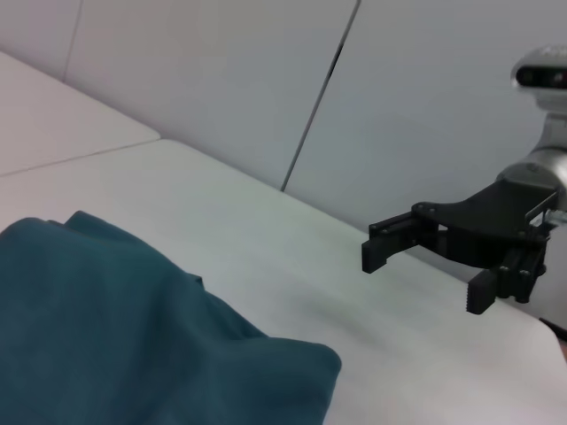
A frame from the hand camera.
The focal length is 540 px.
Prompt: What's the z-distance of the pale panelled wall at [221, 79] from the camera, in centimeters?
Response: 77.0 centimeters.

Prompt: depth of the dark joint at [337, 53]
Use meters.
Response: 0.709 meters.

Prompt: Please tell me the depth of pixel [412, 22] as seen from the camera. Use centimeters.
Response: 67.2 centimeters.

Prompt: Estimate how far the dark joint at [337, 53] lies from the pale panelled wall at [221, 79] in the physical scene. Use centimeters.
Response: 17.0 centimeters.

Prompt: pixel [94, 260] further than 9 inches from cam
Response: Yes.

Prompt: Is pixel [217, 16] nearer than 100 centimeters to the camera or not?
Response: Yes.

